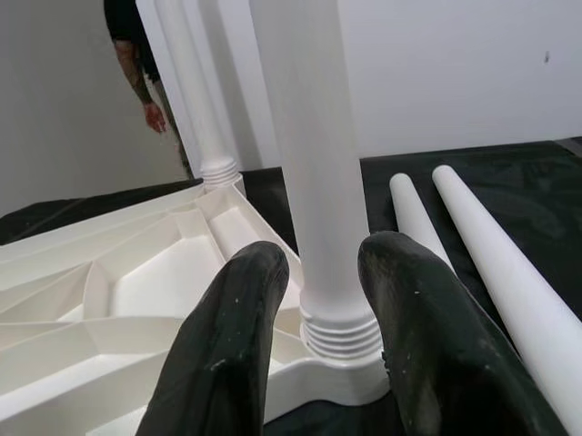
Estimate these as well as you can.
Seen from the camera, the surface at <154, 241> lies at a depth of 40.3 centimeters.
The Euclidean distance from the surface at <154, 241> to the surface at <175, 225> measures 2.9 centimeters.
The real-world distance between the surface at <546, 229> and the surface at <454, 191> is approximately 8.9 centimeters.
The surface at <175, 225> has a depth from the camera of 41.7 centimeters.
The range from the camera to the surface at <379, 252> is 8.7 centimeters.
The depth of the surface at <454, 191> is 34.2 centimeters.
Looking through the camera, the surface at <566, 16> is about 40.8 centimeters away.
